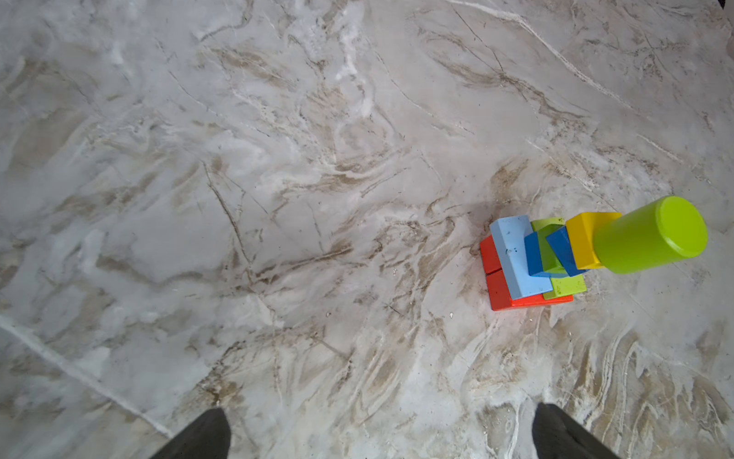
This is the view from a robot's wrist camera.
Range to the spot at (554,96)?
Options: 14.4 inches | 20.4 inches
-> 14.4 inches
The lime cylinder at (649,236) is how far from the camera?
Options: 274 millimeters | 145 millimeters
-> 145 millimeters
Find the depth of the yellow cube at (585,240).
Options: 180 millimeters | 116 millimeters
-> 180 millimeters
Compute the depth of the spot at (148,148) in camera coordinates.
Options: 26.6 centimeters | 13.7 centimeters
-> 26.6 centimeters
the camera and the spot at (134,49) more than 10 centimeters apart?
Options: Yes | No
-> Yes
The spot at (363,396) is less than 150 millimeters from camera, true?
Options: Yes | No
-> No
